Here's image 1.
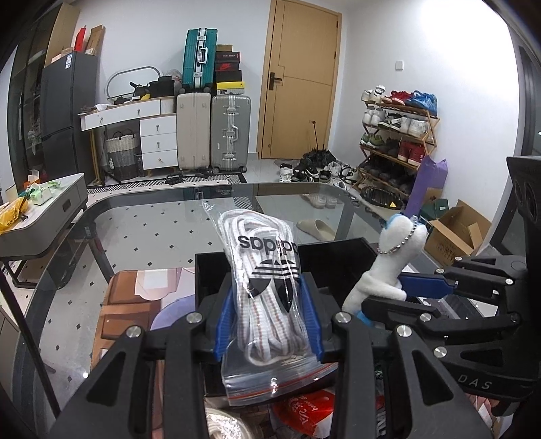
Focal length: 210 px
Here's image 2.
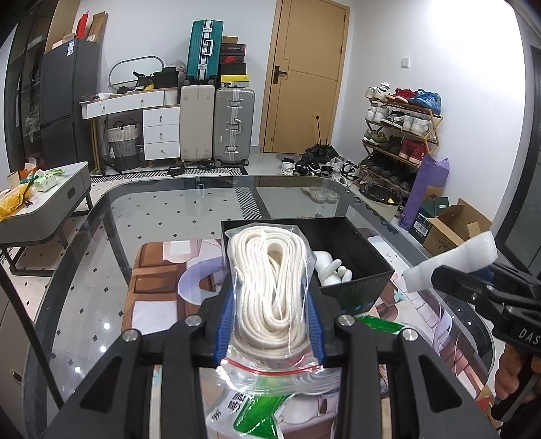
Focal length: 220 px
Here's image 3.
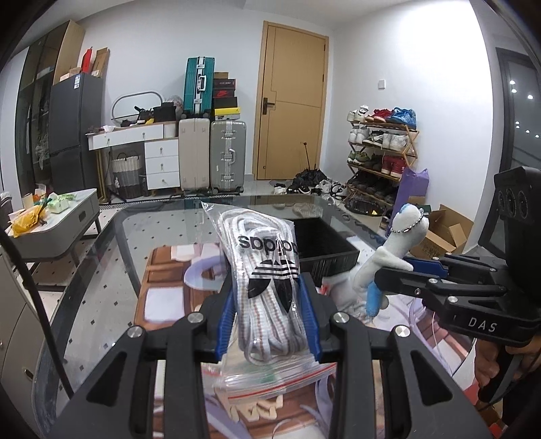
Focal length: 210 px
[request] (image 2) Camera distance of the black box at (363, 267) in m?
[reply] Around 0.25 m.
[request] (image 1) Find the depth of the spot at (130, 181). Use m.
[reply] Around 1.62 m.
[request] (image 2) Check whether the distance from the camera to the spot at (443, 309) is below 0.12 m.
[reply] No.
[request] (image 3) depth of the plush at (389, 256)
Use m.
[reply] Around 0.14 m.
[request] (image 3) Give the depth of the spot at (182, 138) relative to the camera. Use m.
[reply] Around 1.69 m.
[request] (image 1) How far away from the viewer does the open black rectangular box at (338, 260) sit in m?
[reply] Around 0.22 m.
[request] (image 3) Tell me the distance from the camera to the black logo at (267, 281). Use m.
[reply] Around 0.11 m.
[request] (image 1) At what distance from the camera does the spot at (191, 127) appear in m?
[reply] Around 1.56 m.
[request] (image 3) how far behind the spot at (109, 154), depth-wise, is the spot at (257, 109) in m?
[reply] Around 0.50 m.
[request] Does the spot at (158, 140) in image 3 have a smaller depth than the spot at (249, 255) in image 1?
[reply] No.
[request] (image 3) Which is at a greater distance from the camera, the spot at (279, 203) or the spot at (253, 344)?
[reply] The spot at (279, 203).
